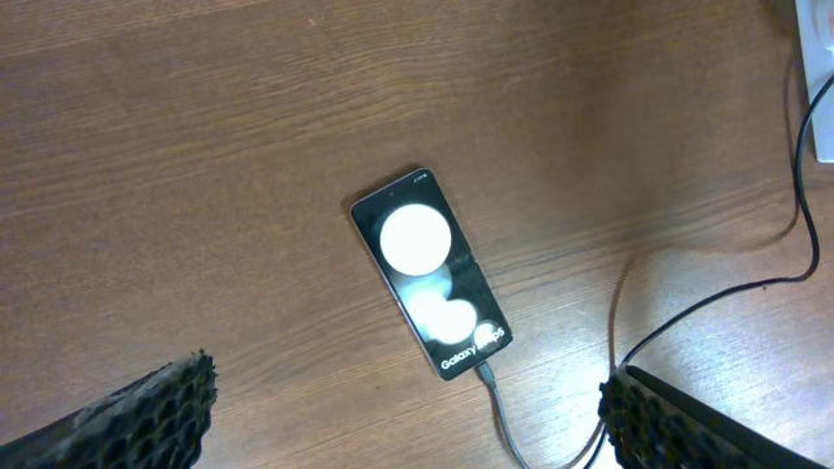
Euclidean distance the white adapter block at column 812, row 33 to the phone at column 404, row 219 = 403 millimeters
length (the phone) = 163 millimeters
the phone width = 70 millimeters
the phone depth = 328 millimeters
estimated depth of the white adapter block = 376 millimeters
